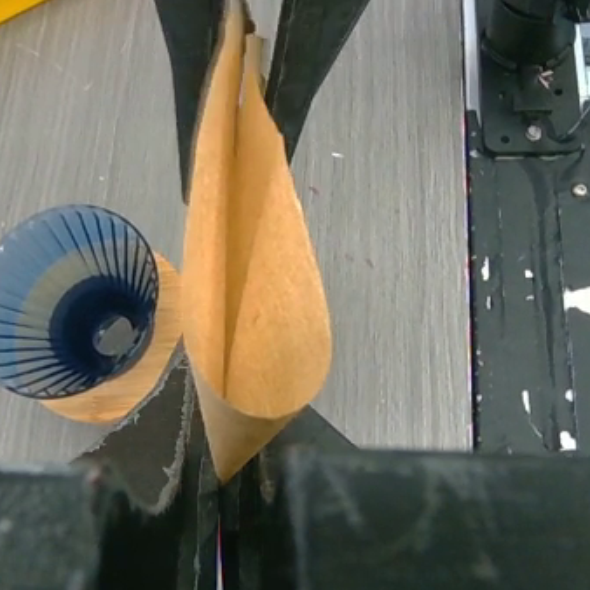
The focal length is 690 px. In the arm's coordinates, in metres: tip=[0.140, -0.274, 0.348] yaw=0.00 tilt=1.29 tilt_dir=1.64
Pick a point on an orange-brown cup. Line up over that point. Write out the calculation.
Orange-brown cup: pixel (266, 262)
Where the gripper would land: (334, 486)
Error right in the image ~ 0.019 m (measured parallel to the ground, though from here the point appears left of the landing spot)
Error up in the image ~ -0.009 m (measured parallel to the ground, though from here the point appears above the landing spot)
Image right, in the arm's axes = (cos(yaw), sin(yaw)) = (cos(0.00), sin(0.00)) = (1.000, 0.000)
Image up, in the arm's axes = (-sin(yaw), cos(yaw)) = (0.000, 1.000)
Move = error right * image right + error up * image up = 0.019 * (1.000, 0.000) + (-0.009) * (0.000, 1.000) = (0.019, -0.009) m
Goal = tip + move = (0.140, -0.274) + (0.019, -0.009) = (0.159, -0.283) m
Distance to move = sqrt(0.019**2 + (-0.009)**2) = 0.021 m
Already lined up (within 0.02 m)? 0.021 >= 0.02, so no
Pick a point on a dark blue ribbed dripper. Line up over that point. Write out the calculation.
Dark blue ribbed dripper: pixel (65, 301)
Where the gripper would land: (334, 486)
Error right in the image ~ -0.130 m
Error up in the image ~ 0.086 m
Image right, in the arm's axes = (cos(yaw), sin(yaw)) = (cos(0.00), sin(0.00)) = (1.000, 0.000)
Image up, in the arm's axes = (-sin(yaw), cos(yaw)) = (0.000, 1.000)
Move = error right * image right + error up * image up = -0.130 * (1.000, 0.000) + 0.086 * (0.000, 1.000) = (-0.130, 0.086) m
Goal = tip + move = (0.140, -0.274) + (-0.130, 0.086) = (0.010, -0.188) m
Distance to move = sqrt((-0.130)**2 + 0.086**2) = 0.156 m
Already lined up (within 0.02 m)? 0.156 >= 0.02, so no
